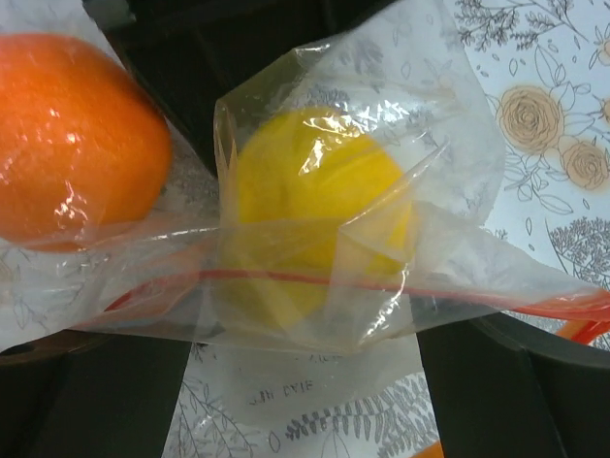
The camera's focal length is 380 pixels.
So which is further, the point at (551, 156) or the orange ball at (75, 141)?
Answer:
the point at (551, 156)
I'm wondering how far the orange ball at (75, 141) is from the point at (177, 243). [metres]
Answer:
0.072 metres
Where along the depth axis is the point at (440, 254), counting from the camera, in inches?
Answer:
7.6 inches
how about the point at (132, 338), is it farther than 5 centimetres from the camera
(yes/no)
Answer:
yes
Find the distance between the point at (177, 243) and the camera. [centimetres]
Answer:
17.9 centimetres
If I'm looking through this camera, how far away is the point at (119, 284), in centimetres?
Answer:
17.3 centimetres
